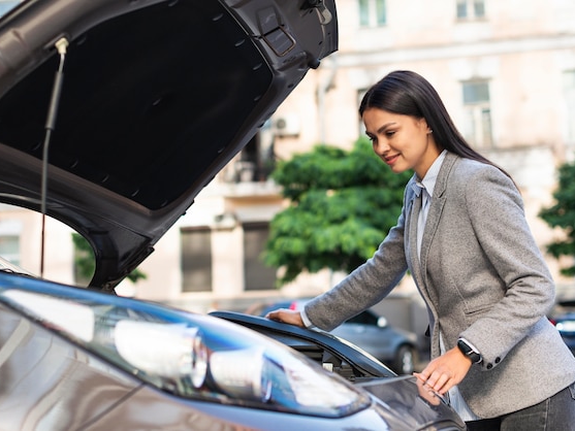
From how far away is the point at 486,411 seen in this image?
2.34 meters

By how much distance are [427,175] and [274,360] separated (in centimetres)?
93

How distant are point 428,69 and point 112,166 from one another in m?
20.3

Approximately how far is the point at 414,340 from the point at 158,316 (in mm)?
15093

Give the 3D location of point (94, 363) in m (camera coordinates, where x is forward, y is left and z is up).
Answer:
(1.61, 0.35, -0.27)

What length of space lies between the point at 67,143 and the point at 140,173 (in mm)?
361

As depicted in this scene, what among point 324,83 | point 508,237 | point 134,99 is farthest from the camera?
point 324,83

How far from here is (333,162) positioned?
18104 mm

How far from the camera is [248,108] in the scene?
3030 millimetres

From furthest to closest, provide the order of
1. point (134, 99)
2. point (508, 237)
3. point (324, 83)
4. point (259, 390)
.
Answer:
1. point (324, 83)
2. point (134, 99)
3. point (508, 237)
4. point (259, 390)

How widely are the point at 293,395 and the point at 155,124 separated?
58.1 inches

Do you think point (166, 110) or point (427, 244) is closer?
point (427, 244)

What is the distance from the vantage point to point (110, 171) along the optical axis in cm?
307

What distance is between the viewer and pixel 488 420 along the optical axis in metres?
2.40

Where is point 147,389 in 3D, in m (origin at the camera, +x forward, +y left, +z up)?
(1.58, 0.25, -0.31)

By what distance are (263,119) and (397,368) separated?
42.4ft

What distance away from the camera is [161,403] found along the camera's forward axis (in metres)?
1.56

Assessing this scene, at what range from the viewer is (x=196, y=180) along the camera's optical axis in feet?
10.8

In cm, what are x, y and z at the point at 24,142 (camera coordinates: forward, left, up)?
(259, 77, 21)

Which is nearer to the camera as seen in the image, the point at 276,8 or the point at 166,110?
the point at 276,8

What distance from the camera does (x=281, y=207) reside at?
23314 millimetres

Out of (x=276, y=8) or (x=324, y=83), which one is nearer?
(x=276, y=8)

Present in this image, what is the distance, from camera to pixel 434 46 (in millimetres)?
22507
